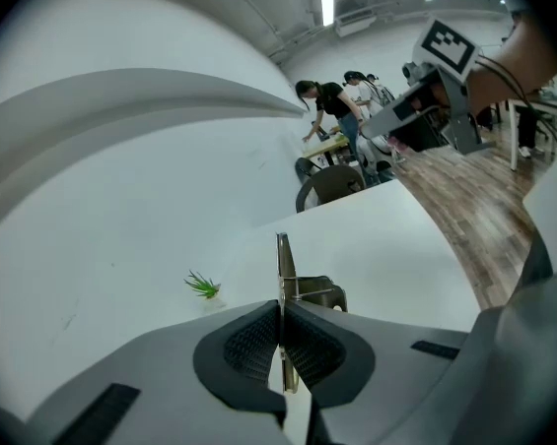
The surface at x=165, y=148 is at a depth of 0.435 m.
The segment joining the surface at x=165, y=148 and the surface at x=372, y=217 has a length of 0.703 m.
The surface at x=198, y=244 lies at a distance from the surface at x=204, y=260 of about 0.057 m.
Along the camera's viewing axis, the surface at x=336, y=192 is 1.251 m out.
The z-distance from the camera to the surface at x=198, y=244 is 0.463 m.
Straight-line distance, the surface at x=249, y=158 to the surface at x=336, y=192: 0.791 m.
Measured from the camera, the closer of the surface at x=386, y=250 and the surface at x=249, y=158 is the surface at x=386, y=250.
